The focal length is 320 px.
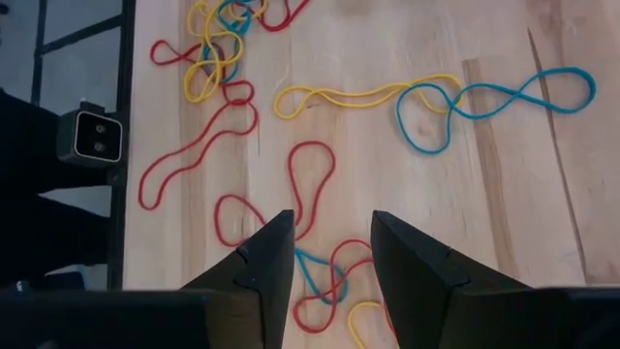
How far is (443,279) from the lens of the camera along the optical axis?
0.063 metres

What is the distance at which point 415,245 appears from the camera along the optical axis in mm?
79

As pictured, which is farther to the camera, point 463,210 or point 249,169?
point 249,169

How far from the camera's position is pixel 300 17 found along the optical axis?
0.279 meters

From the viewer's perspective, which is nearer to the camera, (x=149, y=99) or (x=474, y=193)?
(x=474, y=193)

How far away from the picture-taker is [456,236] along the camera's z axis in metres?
0.210

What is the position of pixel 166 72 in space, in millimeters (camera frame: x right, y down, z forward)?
(-147, -104, 324)

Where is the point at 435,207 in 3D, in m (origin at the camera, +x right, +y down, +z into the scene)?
(0.088, 0.024, 0.217)

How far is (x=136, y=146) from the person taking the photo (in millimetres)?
321

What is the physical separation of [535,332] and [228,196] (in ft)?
0.831

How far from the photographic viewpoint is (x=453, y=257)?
0.238 ft

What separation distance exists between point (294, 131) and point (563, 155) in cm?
18.6

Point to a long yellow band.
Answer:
(358, 95)

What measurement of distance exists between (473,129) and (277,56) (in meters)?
0.171

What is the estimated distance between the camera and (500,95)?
0.704ft

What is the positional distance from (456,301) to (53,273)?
1.245m

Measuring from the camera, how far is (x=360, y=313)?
22.3 cm

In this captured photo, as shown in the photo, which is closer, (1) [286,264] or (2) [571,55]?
(1) [286,264]
